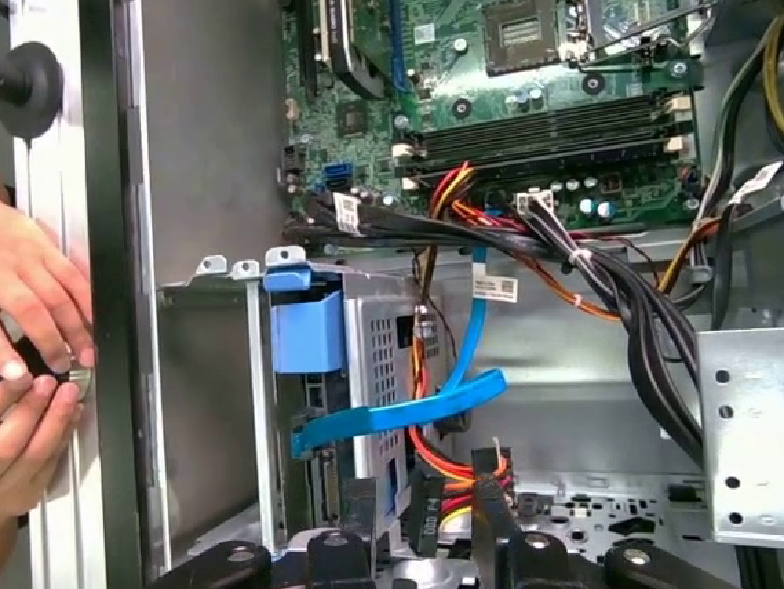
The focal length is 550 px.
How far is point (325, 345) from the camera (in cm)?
20.3
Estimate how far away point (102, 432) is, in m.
0.217
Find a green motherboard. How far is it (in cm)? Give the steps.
Pixel: (520, 64)
Opposite edges: (287, 89), (695, 89)
Span in the image = 695 - 287 = 408 px
True span ≈ 24.6 cm
Distance = focal length · true span / span in the image = 550 · 24.6 / 408 = 33.2 cm
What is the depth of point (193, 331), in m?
0.271
